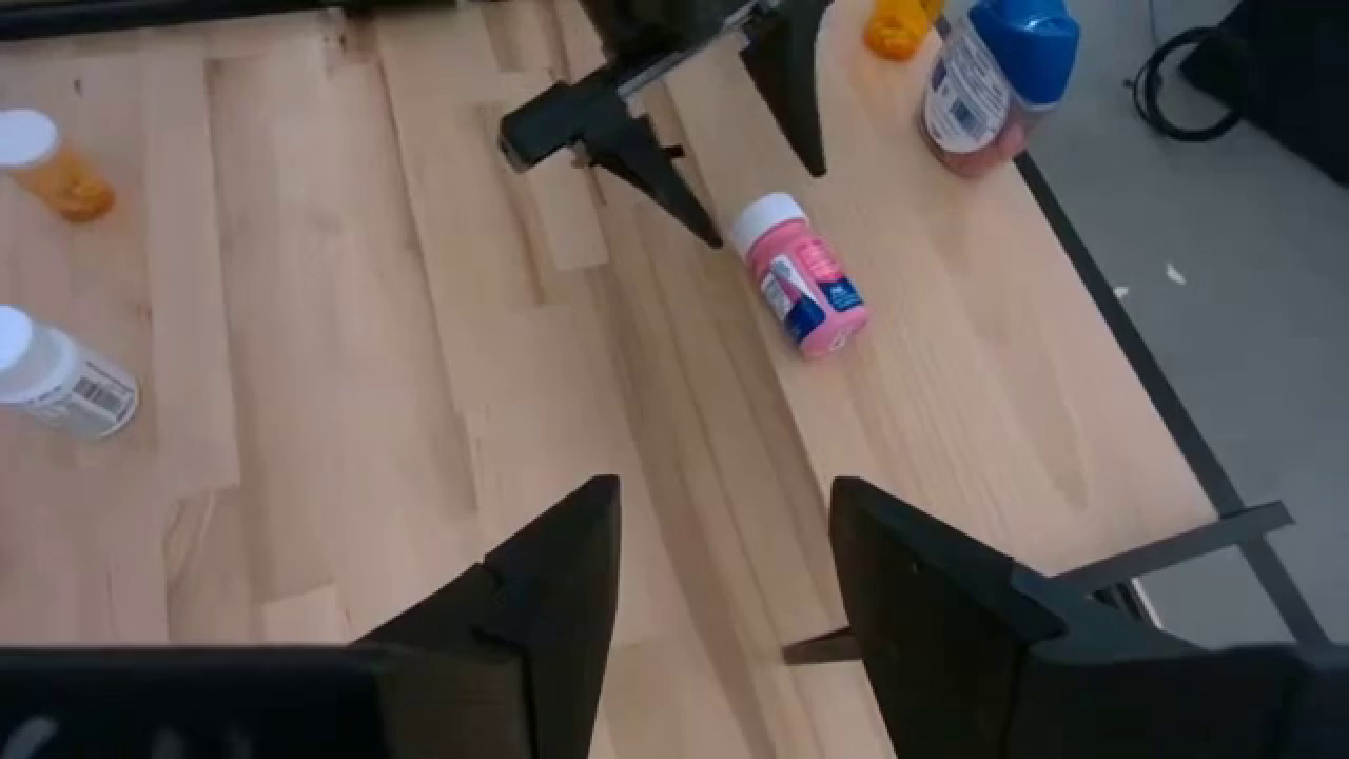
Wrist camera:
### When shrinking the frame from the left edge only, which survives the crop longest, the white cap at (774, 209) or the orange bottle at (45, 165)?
the white cap

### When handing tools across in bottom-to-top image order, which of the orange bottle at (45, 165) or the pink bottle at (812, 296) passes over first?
the pink bottle

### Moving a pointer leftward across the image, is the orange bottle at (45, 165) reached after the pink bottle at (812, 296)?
yes

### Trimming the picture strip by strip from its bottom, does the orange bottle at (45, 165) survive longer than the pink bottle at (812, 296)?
yes

